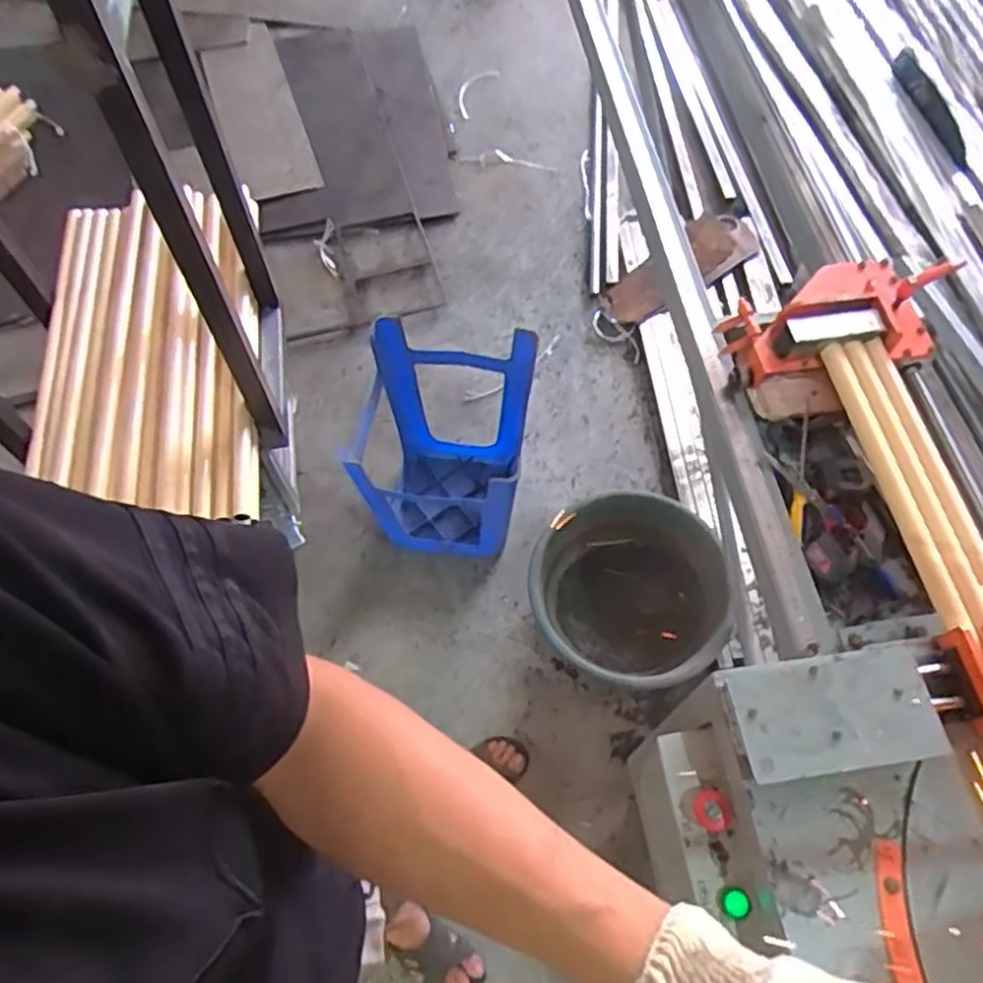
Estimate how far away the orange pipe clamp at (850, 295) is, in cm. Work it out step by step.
Opposite edges: (738, 301), (960, 268)
Real size ≈ 31.5 cm
Size in the image = √((960 − 738)² + (301 − 268)²) = 224 px
Focal length ≈ 720 px
Depth = focal length × real size ÷ size in the image = 720 × 31.5 ÷ 224 = 101.2 cm
